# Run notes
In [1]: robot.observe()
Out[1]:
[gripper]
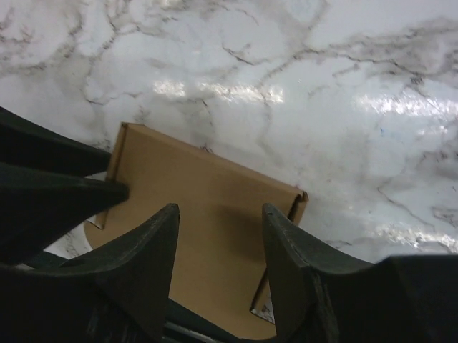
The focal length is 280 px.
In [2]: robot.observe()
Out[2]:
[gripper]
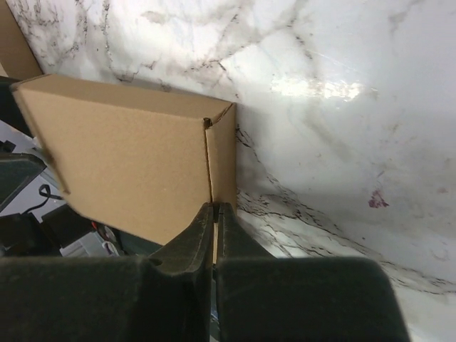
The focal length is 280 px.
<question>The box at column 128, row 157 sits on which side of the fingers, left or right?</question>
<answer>left</answer>
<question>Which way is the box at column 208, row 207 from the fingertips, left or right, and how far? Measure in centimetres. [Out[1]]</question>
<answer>0.8 cm left</answer>
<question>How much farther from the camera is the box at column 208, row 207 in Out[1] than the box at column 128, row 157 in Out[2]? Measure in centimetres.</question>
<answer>2.6 cm</answer>
